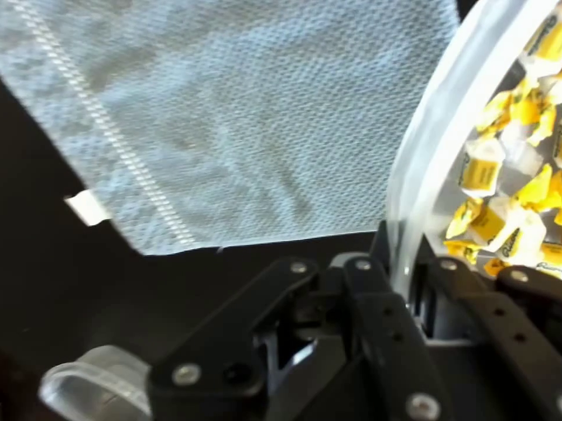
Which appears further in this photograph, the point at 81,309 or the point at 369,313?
the point at 81,309

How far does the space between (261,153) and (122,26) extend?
5.03 inches

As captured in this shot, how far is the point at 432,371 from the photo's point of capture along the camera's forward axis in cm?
7.5

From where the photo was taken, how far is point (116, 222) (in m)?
0.43

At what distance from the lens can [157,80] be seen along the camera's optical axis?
321mm

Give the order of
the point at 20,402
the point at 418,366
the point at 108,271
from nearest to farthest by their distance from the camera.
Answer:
the point at 418,366 → the point at 108,271 → the point at 20,402

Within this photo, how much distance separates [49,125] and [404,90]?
297 mm

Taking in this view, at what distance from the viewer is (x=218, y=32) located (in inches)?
11.24

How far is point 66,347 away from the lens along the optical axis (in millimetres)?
616

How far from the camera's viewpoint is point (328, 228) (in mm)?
352

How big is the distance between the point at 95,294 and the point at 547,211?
482 mm

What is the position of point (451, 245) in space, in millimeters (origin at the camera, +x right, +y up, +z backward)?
(76, -16, -186)

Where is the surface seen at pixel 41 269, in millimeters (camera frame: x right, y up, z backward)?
(-271, -67, -516)

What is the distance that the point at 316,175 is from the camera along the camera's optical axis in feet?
1.06

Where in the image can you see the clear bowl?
(439, 123)

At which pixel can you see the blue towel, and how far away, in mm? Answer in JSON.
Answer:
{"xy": [270, 116], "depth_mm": 308}

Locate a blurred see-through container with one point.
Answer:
[92, 389]

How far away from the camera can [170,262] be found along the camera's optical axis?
44.4 cm

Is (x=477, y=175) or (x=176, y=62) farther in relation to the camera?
(x=176, y=62)

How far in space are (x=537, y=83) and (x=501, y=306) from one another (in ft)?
0.36
